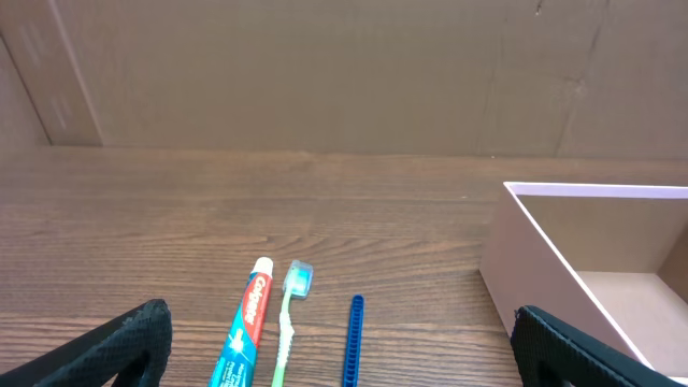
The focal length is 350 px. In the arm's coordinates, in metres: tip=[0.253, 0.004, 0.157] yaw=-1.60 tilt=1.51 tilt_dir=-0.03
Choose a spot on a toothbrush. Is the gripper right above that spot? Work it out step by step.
Toothbrush: at (299, 274)
Where the gripper would land: below the picture
Gap right in the picture ~ -0.037 m
Gap up in the picture ~ 0.187 m
Picture right, in the arm's axes = (cos(yaw), sin(yaw)) = (cos(-1.60), sin(-1.60)) = (-0.029, -1.000)
Picture up, in the arm's axes = (-sin(yaw), cos(yaw)) = (1.000, -0.029)
Move = gap right * picture right + gap up * picture up = -0.037 * (-0.029, -1.000) + 0.187 * (1.000, -0.029) = (0.188, 0.032) m
New position = tip + move = (0.253, 0.004) + (0.188, 0.032) = (0.441, 0.036) m
Length of the move = sqrt(0.188**2 + 0.032**2) = 0.191 m
Lined up (within 0.02 m)? 0.191 >= 0.02, so no
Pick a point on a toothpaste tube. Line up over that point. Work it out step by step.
Toothpaste tube: at (230, 361)
Where the gripper would land: below the picture
Gap right in the picture ~ -0.077 m
Gap up in the picture ~ 0.093 m
Picture right, in the arm's axes = (cos(yaw), sin(yaw)) = (cos(-1.60), sin(-1.60)) = (-0.029, -1.000)
Picture up, in the arm's axes = (-sin(yaw), cos(yaw)) = (1.000, -0.029)
Move = gap right * picture right + gap up * picture up = -0.077 * (-0.029, -1.000) + 0.093 * (1.000, -0.029) = (0.095, 0.074) m
New position = tip + move = (0.253, 0.004) + (0.095, 0.074) = (0.348, 0.078) m
Length of the move = sqrt(0.095**2 + 0.074**2) = 0.120 m
Lined up to begin with (within 0.02 m)? 0.120 >= 0.02, so no
